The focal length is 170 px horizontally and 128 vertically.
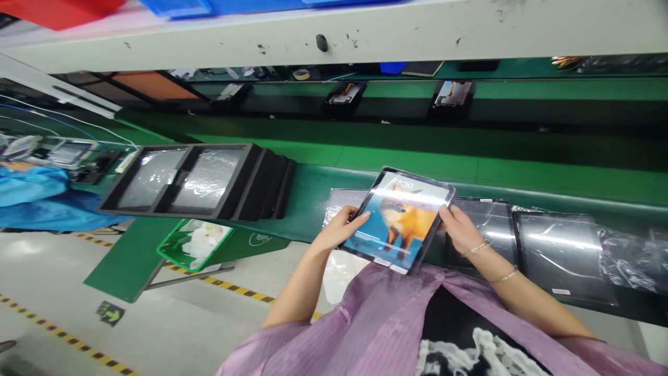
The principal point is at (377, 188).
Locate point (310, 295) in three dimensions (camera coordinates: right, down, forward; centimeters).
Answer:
(-11.1, 23.7, 27.6)

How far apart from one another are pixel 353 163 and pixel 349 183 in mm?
105

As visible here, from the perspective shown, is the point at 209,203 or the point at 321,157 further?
the point at 321,157

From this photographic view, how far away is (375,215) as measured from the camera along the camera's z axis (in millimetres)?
338

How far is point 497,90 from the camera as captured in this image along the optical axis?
0.645 meters

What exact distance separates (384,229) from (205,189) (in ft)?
1.779

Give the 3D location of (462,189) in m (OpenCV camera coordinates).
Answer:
(0.263, 0.006, 0.515)

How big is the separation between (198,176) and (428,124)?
2.625 ft

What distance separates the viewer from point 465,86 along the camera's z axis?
26.25 inches

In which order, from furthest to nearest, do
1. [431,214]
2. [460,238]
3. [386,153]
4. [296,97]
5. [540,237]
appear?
[296,97] → [386,153] → [540,237] → [431,214] → [460,238]

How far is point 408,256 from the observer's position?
317 millimetres

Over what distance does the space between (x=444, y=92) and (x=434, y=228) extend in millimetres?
728

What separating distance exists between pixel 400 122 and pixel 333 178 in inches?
15.62

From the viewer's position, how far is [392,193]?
1.117 ft

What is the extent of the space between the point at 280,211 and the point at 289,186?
123 millimetres

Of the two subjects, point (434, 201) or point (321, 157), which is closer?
point (434, 201)

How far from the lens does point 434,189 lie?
33.5 centimetres

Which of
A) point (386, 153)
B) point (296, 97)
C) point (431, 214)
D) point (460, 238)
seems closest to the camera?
point (460, 238)

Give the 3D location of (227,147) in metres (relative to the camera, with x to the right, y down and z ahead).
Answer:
(-0.464, -0.166, 0.512)

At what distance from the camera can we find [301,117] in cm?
75.6

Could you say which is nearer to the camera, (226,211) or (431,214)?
(431,214)

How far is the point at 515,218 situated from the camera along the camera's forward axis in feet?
1.487

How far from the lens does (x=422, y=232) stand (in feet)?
1.059
